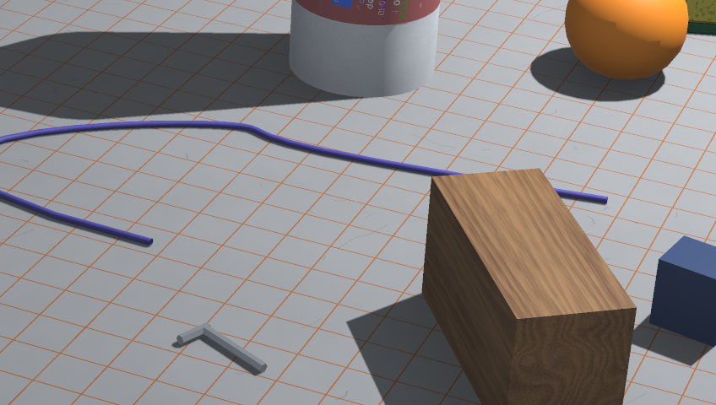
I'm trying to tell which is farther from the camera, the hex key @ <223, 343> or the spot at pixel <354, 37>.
The spot at pixel <354, 37>

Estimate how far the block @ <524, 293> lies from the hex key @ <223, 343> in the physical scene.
13.2 cm

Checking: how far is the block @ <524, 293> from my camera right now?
78.7 cm

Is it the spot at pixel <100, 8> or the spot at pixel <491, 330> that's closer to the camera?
The spot at pixel <491, 330>

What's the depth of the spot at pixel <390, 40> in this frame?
103.9 cm

